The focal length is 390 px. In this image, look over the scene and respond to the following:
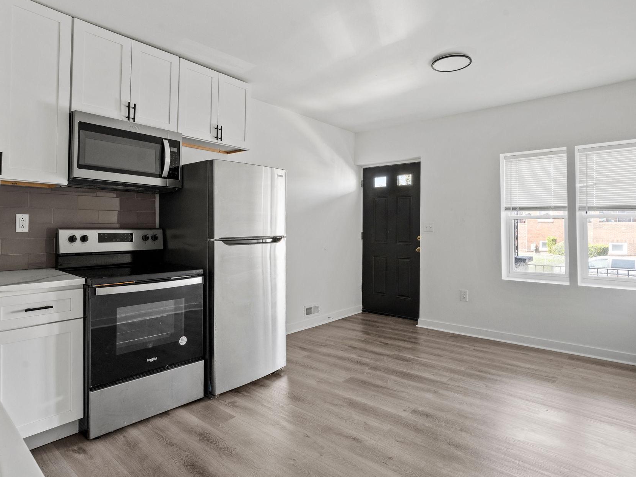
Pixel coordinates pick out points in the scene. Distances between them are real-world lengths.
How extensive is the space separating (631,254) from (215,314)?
3.68 meters

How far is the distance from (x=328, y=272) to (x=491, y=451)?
9.85ft

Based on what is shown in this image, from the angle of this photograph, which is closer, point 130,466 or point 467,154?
point 130,466

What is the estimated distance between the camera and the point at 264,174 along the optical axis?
303 centimetres

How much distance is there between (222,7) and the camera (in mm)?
2315

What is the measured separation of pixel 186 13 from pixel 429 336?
12.4 ft

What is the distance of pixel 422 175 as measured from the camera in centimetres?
484

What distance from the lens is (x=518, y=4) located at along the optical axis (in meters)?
2.39

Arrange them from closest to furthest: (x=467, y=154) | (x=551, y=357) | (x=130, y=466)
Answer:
(x=130, y=466)
(x=551, y=357)
(x=467, y=154)

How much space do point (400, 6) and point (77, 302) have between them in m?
2.55

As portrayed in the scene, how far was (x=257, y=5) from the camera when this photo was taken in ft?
7.60

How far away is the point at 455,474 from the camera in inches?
75.6

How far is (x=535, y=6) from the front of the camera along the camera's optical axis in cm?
243

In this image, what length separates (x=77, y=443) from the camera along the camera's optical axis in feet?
6.74

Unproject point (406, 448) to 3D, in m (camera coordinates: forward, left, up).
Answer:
(2.14, -0.47, -1.13)

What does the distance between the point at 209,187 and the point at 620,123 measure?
3.63 meters

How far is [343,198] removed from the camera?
5.23m

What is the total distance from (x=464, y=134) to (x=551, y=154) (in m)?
0.88

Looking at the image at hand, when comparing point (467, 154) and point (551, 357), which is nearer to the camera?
point (551, 357)

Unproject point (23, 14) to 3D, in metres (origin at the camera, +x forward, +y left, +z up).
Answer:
(2.09, 1.65, 1.25)

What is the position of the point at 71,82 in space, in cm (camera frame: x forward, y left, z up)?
(230, 150, 95)

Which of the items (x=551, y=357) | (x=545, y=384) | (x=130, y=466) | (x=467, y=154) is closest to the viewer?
(x=130, y=466)

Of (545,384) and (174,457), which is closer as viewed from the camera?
(174,457)
